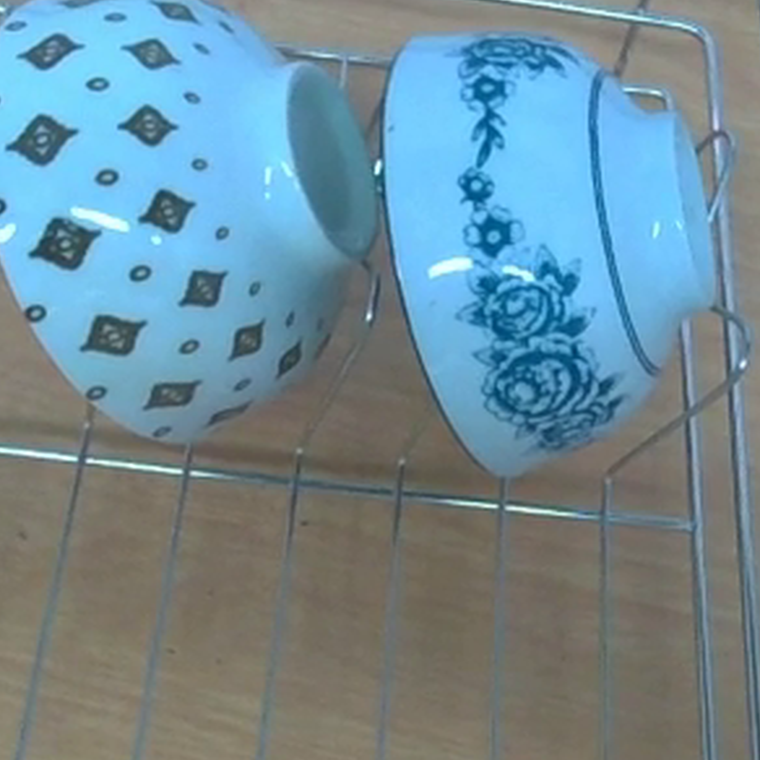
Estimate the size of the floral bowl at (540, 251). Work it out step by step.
Physical size ≈ 9.7 cm
Edges: (522, 35), (580, 445)
Size in pixels = √((580 − 522)² + (445 − 35)²) = 414 px
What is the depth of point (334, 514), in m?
0.315
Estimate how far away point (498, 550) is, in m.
0.314
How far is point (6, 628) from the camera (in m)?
0.292
